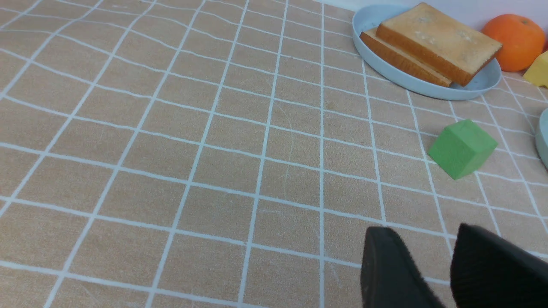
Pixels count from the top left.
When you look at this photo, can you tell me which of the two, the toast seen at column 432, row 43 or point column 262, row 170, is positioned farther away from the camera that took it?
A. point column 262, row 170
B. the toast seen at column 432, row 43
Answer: B.
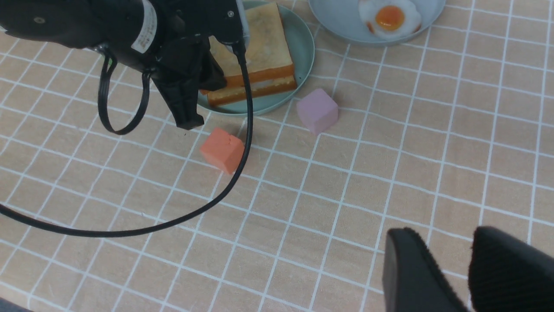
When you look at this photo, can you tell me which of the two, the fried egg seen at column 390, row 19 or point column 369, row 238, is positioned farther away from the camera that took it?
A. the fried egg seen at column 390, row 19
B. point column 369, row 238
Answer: A.
